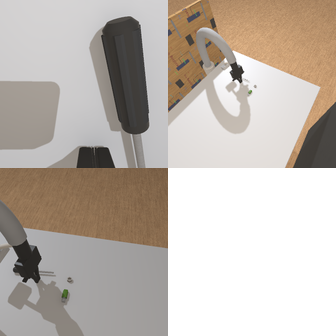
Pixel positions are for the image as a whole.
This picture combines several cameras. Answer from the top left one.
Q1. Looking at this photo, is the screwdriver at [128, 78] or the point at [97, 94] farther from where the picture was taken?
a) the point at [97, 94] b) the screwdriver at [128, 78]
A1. a

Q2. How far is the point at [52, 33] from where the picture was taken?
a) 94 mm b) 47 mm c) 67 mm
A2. a

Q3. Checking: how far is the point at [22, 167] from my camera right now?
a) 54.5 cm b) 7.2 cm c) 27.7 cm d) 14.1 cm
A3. d

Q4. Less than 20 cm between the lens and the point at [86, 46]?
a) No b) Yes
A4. b

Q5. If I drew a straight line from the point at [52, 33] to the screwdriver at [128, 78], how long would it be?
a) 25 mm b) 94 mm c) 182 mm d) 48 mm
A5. d

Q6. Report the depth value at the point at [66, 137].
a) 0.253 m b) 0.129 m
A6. b

